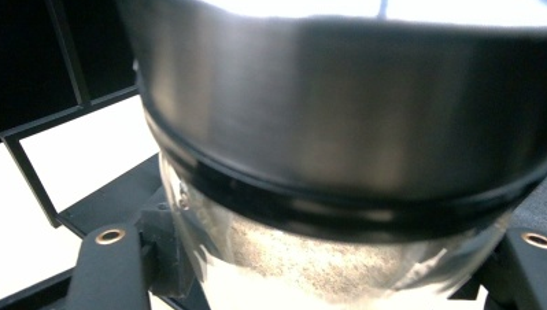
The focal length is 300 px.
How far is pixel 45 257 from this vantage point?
0.340 meters

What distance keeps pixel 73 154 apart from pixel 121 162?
0.075 metres

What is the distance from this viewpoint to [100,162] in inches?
15.70

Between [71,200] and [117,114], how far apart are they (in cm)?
12.4

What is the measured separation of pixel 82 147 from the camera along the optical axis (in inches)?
14.46

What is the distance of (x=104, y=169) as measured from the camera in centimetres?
40.8

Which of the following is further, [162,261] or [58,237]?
[58,237]

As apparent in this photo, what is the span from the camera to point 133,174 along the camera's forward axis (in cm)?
43.6

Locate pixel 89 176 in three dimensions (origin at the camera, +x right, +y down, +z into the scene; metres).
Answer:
(-0.241, 0.028, 0.390)

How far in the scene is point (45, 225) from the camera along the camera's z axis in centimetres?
37.4

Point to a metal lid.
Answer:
(342,82)

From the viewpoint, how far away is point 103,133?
0.388 meters

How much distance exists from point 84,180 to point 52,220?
0.058m

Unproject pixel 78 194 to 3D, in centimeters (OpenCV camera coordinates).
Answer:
(-25.2, 5.1, 38.3)

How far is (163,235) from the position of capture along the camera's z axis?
0.246 ft

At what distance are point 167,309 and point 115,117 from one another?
0.250 m
